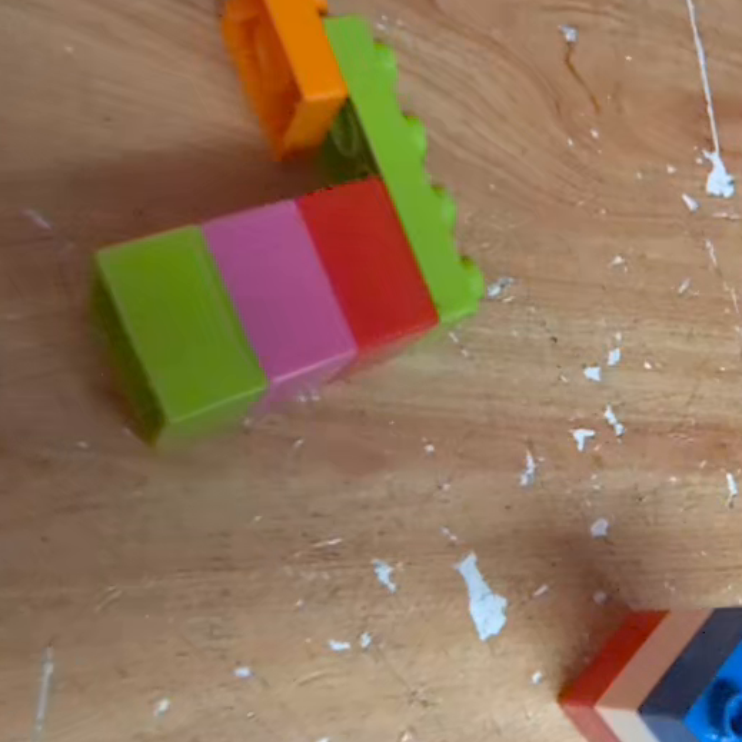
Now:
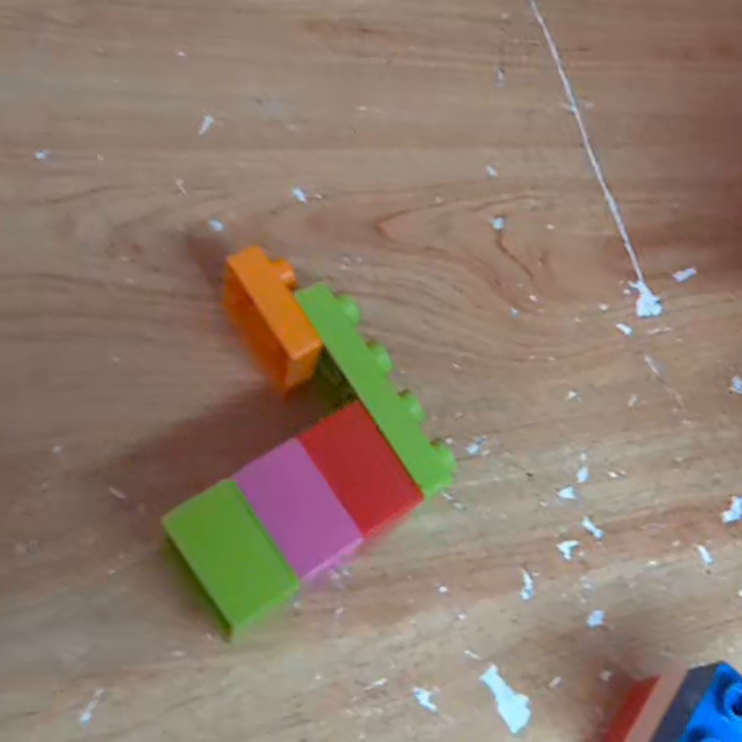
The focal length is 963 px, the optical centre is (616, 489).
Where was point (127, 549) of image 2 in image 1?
[39, 293]
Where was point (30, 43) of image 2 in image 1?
out of view
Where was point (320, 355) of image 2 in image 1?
[342, 108]
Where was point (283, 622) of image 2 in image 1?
[226, 437]
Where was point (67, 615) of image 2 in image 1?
out of view
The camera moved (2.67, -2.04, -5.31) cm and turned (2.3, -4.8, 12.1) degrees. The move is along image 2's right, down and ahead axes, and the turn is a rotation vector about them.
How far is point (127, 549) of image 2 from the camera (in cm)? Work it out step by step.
In image 1: (39, 293)
Lens distortion: small, but non-square pixels can throw off triangulation
Depth by eye ≈ 25.9 cm
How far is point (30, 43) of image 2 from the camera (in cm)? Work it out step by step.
In image 1: out of view, so can't triangulate
Depth by eye ≈ 28.2 cm
